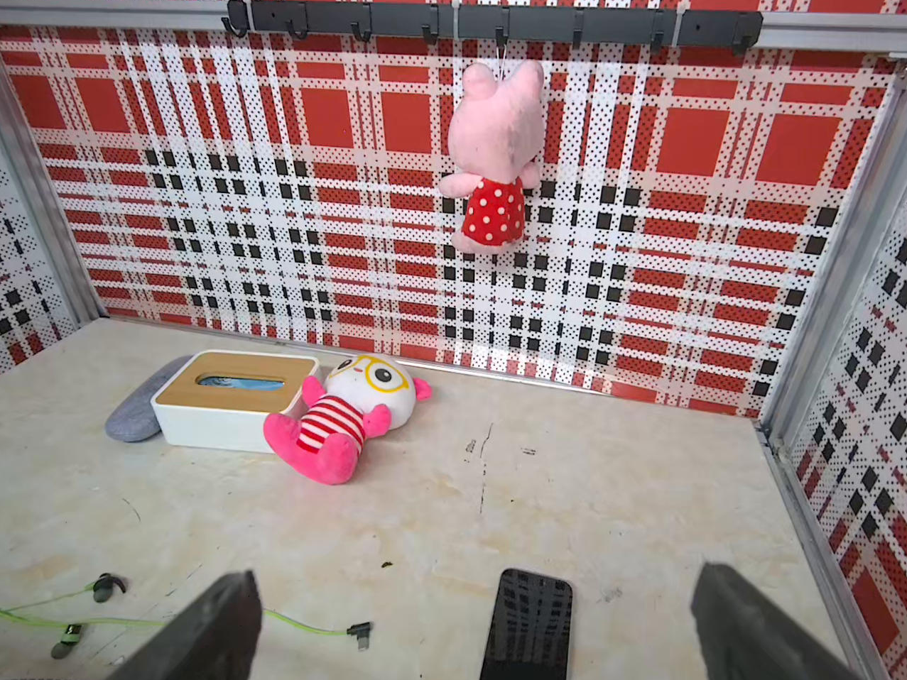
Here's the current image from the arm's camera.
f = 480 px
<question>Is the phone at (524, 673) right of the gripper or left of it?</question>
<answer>My answer: right.</answer>
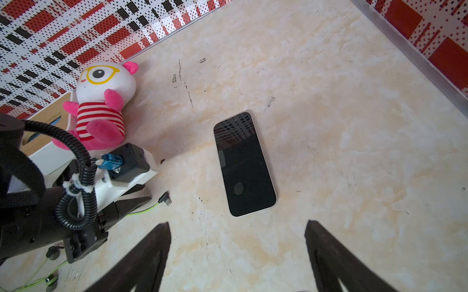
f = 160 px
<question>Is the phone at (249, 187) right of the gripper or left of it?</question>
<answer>My answer: right.</answer>
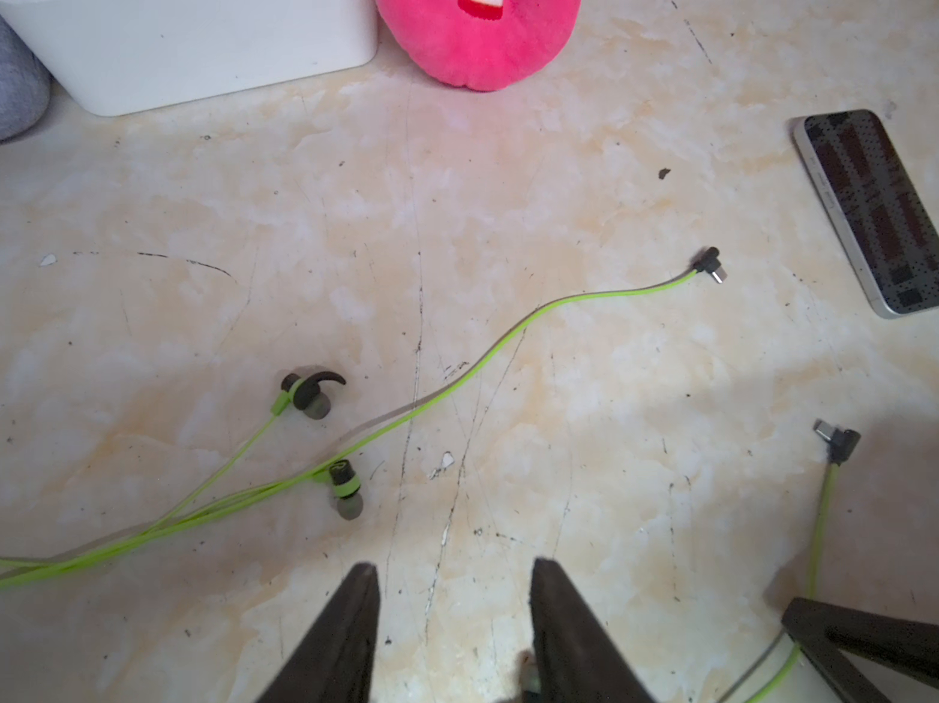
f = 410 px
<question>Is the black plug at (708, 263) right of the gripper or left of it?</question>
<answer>My answer: right.</answer>
